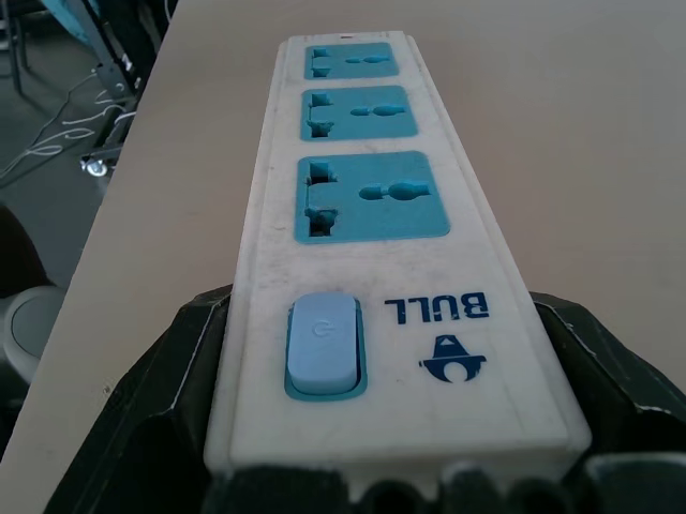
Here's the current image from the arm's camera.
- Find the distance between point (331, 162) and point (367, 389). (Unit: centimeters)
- 6.2 cm
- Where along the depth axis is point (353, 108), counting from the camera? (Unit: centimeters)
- 12.8 cm
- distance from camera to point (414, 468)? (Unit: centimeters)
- 6.1 cm
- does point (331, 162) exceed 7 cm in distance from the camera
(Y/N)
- Y
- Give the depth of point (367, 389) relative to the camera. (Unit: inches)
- 2.6 in
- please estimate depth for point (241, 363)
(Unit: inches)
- 2.7 in
